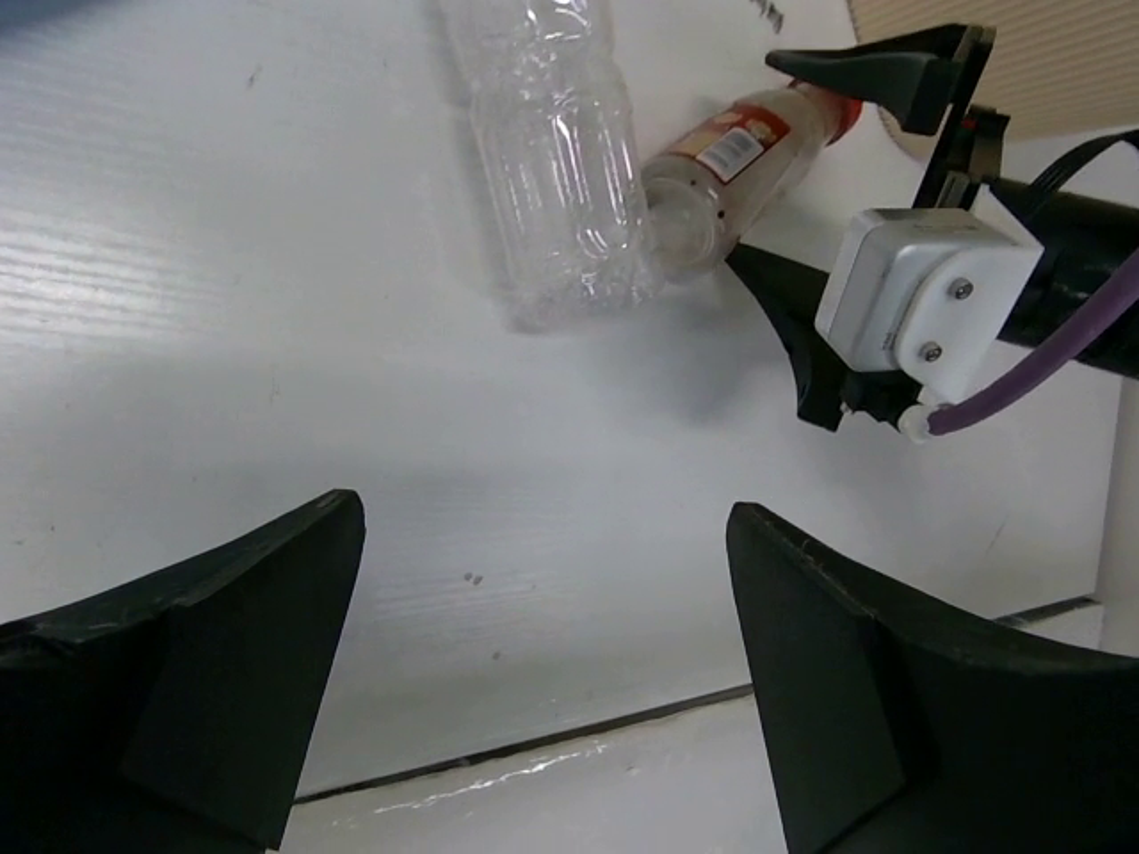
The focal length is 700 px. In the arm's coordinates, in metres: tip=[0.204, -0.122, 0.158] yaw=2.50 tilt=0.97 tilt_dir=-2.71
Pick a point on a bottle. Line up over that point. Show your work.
Bottle: at (725, 169)
Spot straight below the gripper: (339, 452)
Gap right in the image ~ 0.152 m
Gap up in the image ~ 0.120 m
Image right, in the arm's axes = (cos(yaw), sin(yaw)) = (cos(2.50), sin(2.50)) = (-0.801, 0.598)
Image up, in the arm's axes = (-sin(yaw), cos(yaw)) = (-0.598, -0.801)
Move = gap right * image right + gap up * image up = 0.152 * (-0.801, 0.598) + 0.120 * (-0.598, -0.801) = (-0.194, -0.005) m
New position = tip + move = (0.204, -0.122) + (-0.194, -0.005) = (0.010, -0.127) m
Distance to move = sqrt((-0.194)**2 + (-0.005)**2) = 0.194 m
Already lined up (within 0.02 m)? 0.194 >= 0.02, so no
